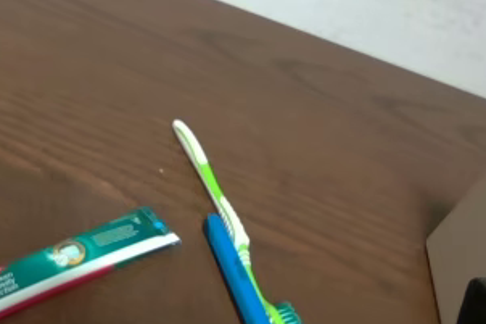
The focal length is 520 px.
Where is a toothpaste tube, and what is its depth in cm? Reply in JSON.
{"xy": [21, 284], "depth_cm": 23.9}
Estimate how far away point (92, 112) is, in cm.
38.1
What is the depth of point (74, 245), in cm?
26.5
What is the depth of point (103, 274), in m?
0.279
